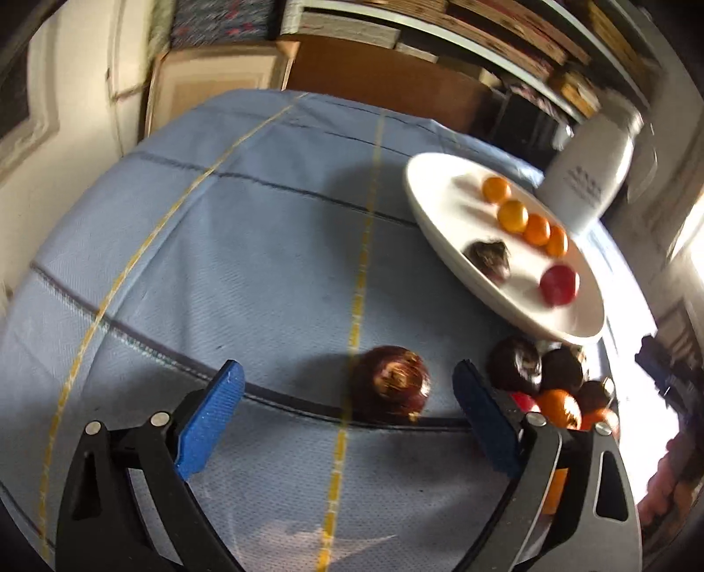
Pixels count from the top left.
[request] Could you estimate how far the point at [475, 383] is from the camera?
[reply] 91 millimeters.
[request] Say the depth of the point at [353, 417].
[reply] 124 millimeters.
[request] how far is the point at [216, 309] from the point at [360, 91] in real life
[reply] 1106 millimeters.
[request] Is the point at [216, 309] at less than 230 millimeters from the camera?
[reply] Yes.
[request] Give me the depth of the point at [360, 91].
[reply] 881 millimeters.
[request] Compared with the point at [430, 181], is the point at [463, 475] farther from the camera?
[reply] No.
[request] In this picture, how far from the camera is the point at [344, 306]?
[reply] 164 millimeters.
